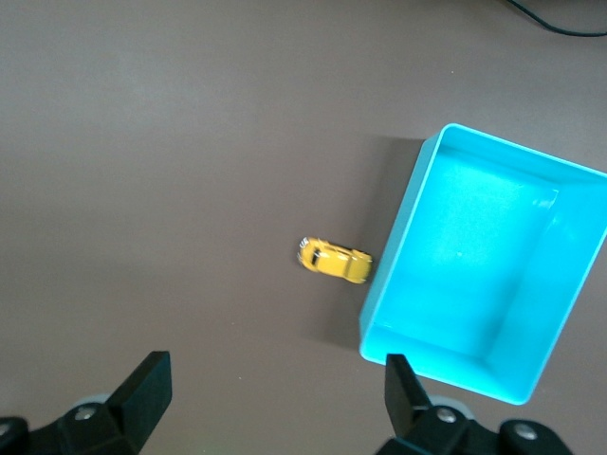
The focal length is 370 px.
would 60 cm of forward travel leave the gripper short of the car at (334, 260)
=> No.
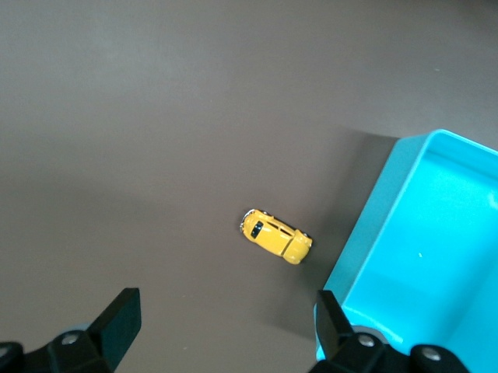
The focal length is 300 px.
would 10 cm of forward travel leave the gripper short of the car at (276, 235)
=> Yes.
